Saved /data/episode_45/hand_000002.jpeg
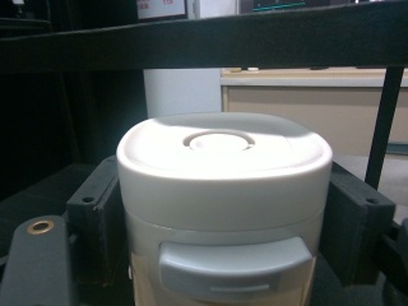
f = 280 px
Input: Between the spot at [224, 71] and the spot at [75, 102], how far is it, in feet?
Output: 2.8 feet.
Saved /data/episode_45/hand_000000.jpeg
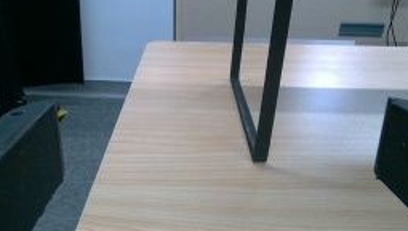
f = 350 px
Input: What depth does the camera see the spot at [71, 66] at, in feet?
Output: 5.2 feet.
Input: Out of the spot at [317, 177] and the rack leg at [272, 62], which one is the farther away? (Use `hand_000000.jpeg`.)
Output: The spot at [317, 177].
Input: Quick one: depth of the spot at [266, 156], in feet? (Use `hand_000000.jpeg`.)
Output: 1.1 feet.
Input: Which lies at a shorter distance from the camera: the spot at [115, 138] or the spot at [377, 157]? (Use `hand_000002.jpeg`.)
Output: The spot at [377, 157].
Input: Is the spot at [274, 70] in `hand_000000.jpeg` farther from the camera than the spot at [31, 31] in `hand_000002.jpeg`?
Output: No.
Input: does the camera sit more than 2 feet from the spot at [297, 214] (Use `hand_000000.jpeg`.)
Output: No.
